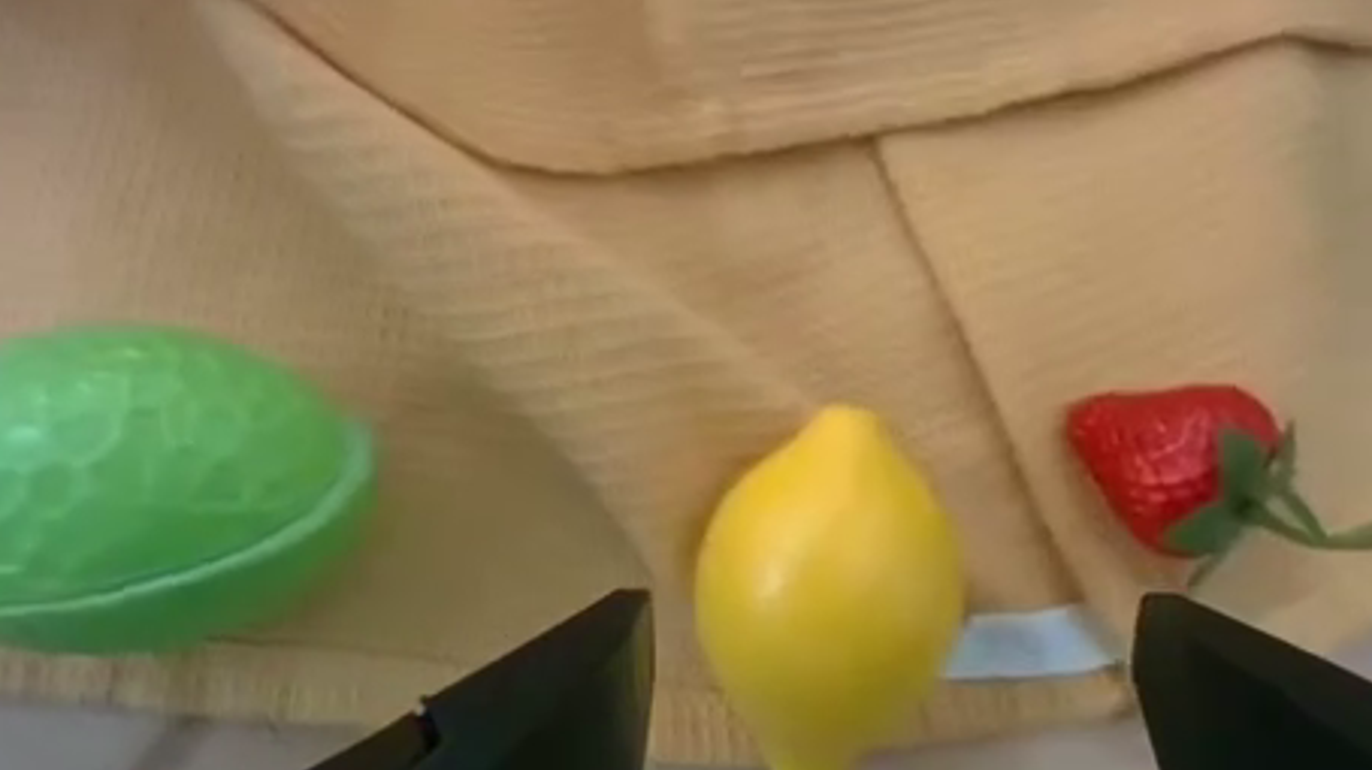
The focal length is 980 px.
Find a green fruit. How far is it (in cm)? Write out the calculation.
Location: (107, 487)
Edge pixels: (104, 327), (104, 650)
Apparent span = 650 - 327 = 323 px
Actual span: about 4.6 cm
Distance from the camera = focal length * actual span / apparent span = 980 * 4.6 / 323 = 14.0 cm
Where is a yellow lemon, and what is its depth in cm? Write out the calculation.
Location: (832, 590)
Edge pixels: (741, 481), (909, 710)
Apparent span = sqrt((909 - 741)^2 + (710 - 481)^2) = 284 px
Actual span: about 4.6 cm
Distance from the camera = focal length * actual span / apparent span = 980 * 4.6 / 284 = 15.9 cm
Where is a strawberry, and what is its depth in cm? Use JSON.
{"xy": [1186, 451], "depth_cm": 16.6}
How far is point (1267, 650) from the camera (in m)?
0.09
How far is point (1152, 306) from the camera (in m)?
0.19
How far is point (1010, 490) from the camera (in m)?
0.19
